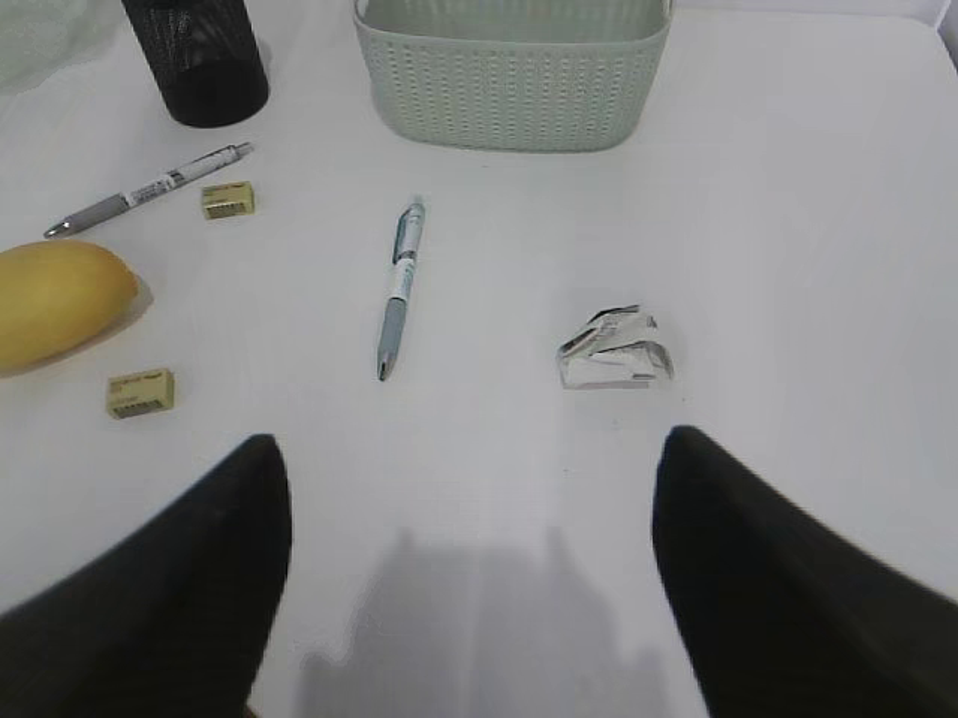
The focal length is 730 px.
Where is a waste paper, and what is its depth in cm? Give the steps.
Position in the image: (617, 352)
Endpoints: (557, 359), (660, 343)
Apparent size = √((660 - 557)² + (359 - 343)²) = 104 px
True size ≈ 5.6 cm
Depth = focal length × true size / apparent size = 730 × 5.6 / 104 = 39.3 cm
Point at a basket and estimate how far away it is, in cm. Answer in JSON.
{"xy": [511, 83], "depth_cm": 46.9}
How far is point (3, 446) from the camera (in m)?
0.384
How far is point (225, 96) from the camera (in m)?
0.531
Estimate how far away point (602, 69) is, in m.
0.455
